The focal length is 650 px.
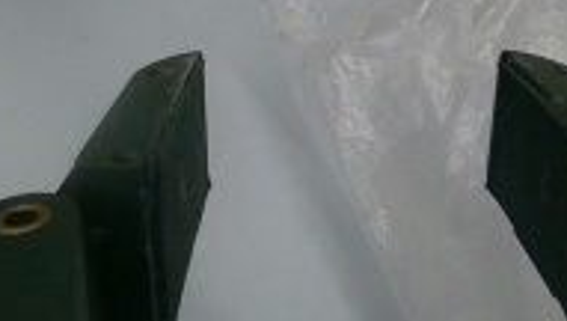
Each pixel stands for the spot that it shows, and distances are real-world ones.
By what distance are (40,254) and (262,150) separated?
12.6 cm

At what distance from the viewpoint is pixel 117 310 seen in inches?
3.02

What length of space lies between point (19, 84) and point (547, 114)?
189 millimetres

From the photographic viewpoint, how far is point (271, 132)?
0.192 metres

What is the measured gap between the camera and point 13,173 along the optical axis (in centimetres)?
20.6

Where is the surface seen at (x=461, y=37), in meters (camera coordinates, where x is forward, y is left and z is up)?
(0.131, -0.037, 0.026)

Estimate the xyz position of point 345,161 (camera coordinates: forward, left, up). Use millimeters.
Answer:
(139, -13, 0)

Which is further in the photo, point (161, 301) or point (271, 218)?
point (271, 218)

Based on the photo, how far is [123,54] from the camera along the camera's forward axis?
21.9cm

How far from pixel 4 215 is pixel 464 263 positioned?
0.116m

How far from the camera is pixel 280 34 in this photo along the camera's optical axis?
0.532ft

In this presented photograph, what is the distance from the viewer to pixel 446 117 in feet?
0.416

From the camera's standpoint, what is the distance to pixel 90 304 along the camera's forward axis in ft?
0.208

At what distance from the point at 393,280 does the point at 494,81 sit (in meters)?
0.060

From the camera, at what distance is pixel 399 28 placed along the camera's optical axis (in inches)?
5.49

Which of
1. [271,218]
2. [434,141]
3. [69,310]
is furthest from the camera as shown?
[271,218]

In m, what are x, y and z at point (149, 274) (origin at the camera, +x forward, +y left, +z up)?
(0.075, 0.015, -0.013)

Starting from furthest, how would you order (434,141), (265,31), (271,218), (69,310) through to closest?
1. (265,31)
2. (271,218)
3. (434,141)
4. (69,310)

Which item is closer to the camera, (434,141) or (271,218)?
(434,141)

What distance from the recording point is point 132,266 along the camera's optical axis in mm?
75

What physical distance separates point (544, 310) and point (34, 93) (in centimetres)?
17.0
